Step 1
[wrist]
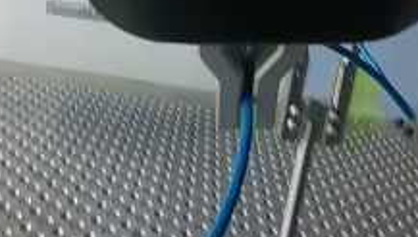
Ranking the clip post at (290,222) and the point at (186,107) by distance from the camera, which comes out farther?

the point at (186,107)

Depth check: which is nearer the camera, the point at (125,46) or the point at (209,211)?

the point at (209,211)

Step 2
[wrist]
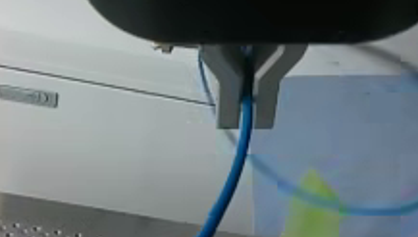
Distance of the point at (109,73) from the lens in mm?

1088 mm

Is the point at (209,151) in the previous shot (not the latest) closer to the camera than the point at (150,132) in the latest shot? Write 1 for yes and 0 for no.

1

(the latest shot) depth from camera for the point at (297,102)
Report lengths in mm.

1054 mm

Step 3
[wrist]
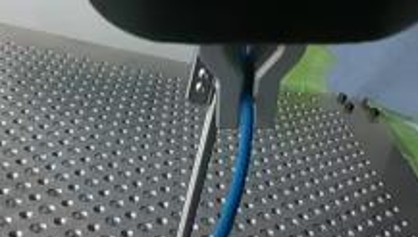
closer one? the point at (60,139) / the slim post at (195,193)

the slim post at (195,193)

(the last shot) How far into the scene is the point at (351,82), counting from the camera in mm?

909 mm

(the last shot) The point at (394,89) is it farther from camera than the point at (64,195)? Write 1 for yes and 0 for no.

1

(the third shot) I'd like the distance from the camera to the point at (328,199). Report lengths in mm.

451 mm

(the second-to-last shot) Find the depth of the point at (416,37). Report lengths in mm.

1254 mm

